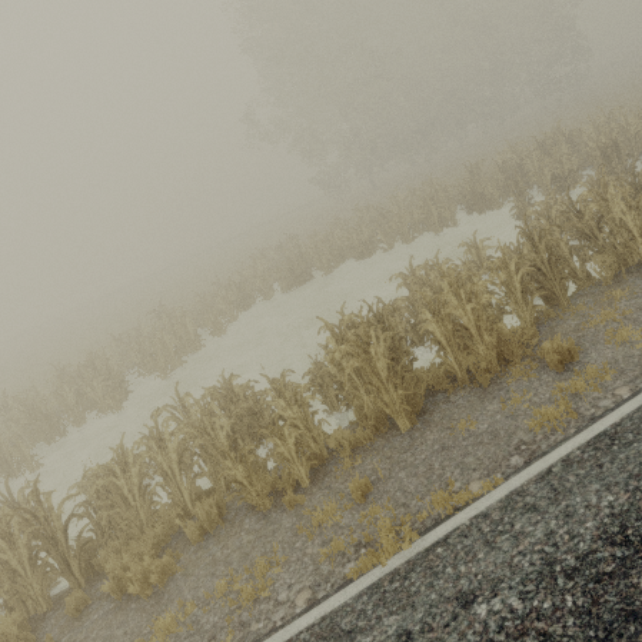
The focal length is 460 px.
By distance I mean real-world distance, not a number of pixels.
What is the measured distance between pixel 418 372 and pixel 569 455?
305cm

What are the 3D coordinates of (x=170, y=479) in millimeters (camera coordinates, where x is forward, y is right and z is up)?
(8632, -2511, -2651)

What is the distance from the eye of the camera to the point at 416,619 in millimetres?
4507

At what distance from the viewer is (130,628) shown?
21.9 ft

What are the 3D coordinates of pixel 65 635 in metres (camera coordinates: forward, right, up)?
(7.21, -3.38, -4.17)

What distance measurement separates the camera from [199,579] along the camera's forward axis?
22.3 feet

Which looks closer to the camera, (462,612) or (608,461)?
(462,612)

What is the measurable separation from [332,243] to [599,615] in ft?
59.0

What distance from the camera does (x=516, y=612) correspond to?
13.3 feet

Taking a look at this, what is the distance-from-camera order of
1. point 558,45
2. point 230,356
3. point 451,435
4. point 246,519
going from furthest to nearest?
1. point 558,45
2. point 230,356
3. point 246,519
4. point 451,435

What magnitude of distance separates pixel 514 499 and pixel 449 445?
1.56m

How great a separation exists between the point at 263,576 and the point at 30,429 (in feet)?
45.0

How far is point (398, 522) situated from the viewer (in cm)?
587

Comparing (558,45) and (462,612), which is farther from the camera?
(558,45)

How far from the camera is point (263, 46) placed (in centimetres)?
3034

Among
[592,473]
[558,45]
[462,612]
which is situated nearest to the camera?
[462,612]

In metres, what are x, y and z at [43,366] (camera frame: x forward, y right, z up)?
(28.40, -15.46, -2.30)

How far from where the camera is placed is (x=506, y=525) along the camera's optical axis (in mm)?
4848

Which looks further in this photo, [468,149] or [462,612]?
[468,149]

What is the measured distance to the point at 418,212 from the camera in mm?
18051

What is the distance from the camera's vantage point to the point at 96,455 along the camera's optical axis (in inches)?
579

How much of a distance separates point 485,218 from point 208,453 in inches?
556
